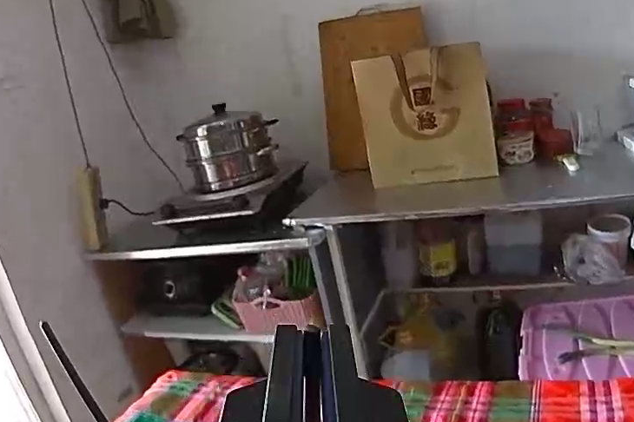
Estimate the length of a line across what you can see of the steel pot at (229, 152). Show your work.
Actual span ≈ 24.1 cm
Opposite edges: (185, 159), (268, 132)
Span in the image = √((268 − 185)² + (159 − 132)²) = 87 px
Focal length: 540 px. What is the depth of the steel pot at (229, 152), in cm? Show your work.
Depth = focal length × actual span ÷ span in the image = 540 × 24.1 ÷ 87 = 149.6 cm
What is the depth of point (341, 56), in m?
1.50
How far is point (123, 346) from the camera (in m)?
1.57
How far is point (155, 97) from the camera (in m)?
1.75
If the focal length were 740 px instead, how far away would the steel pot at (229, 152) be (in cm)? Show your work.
Depth = focal length × actual span ÷ span in the image = 740 × 24.1 ÷ 87 = 205.0 cm
